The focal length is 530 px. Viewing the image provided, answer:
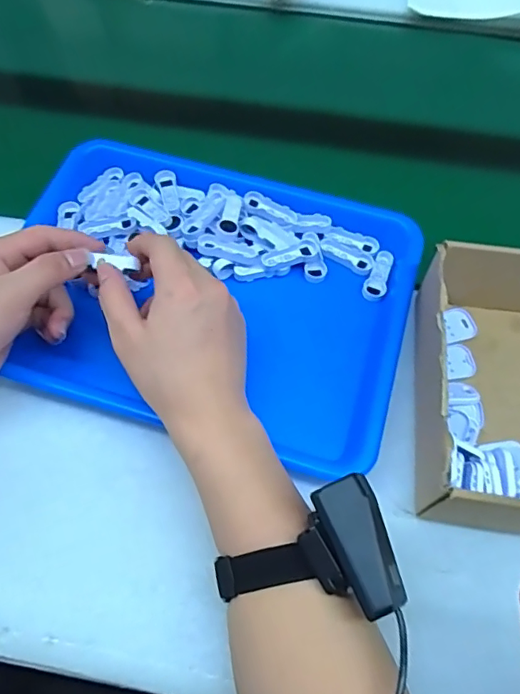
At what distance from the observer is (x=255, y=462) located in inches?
12.28

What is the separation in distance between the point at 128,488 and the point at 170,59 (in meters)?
0.635

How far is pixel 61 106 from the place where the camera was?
612 millimetres

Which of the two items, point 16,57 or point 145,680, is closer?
point 145,680

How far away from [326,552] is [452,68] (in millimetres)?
684

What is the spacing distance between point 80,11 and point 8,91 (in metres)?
0.223

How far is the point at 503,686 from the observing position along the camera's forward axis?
1.049 feet

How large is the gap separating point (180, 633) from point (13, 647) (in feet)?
0.348

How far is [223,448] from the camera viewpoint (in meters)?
0.313

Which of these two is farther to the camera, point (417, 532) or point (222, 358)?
point (417, 532)

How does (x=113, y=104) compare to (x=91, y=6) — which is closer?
(x=113, y=104)

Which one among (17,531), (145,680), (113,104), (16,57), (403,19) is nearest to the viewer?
(145,680)

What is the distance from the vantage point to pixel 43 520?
363 millimetres

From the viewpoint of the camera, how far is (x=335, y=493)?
29.1 cm

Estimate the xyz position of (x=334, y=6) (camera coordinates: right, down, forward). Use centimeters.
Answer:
(9.6, -44.0, 70.0)

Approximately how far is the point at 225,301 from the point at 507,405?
243 millimetres

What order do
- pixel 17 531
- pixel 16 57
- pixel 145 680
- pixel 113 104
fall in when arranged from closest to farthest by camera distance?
1. pixel 145 680
2. pixel 17 531
3. pixel 113 104
4. pixel 16 57

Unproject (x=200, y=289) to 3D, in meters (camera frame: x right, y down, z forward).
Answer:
(-0.038, -0.036, 0.334)

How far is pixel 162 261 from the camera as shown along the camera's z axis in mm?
347

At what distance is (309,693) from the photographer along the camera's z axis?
26.0cm

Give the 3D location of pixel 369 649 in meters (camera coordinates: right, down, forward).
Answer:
(0.057, 0.158, 0.273)

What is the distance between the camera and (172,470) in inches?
15.20

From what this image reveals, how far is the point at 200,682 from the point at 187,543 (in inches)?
3.28
